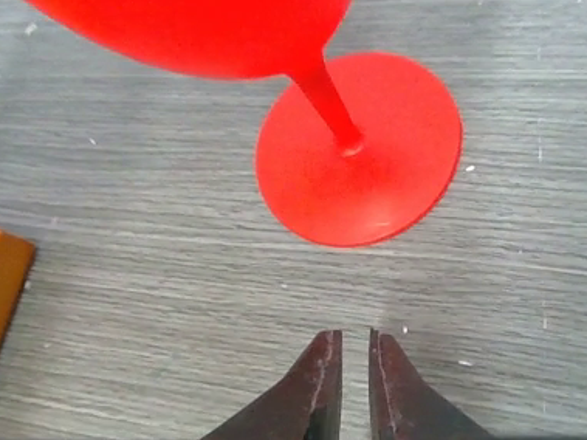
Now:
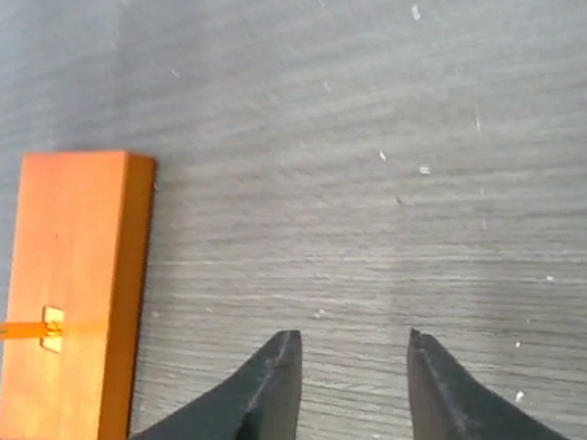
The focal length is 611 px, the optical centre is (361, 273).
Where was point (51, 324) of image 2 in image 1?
out of view
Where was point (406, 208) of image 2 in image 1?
hidden
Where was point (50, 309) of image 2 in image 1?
out of view
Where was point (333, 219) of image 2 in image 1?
hidden
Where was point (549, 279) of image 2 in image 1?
out of view
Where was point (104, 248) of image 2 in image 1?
out of view
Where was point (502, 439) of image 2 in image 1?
on the gripper
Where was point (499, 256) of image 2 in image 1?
out of view
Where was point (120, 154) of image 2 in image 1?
out of view
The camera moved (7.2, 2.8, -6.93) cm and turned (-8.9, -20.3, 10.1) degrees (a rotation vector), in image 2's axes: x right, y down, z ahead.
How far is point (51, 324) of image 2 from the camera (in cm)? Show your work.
In image 1: out of view, so can't triangulate
Depth ≈ 35.7 cm
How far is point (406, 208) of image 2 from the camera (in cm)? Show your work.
In image 1: hidden, so can't triangulate
Depth ≈ 23.8 cm
